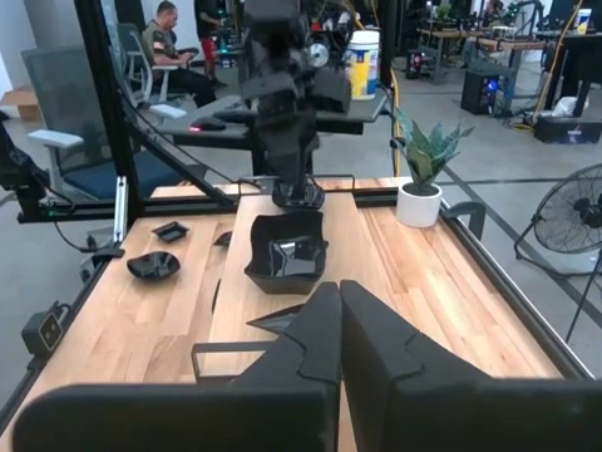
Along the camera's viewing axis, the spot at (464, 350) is 58.6 cm out.
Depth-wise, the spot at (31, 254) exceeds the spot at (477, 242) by 152.6 cm.
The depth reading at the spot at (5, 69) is 463.1 cm.
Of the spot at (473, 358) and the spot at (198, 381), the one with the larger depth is the spot at (473, 358).
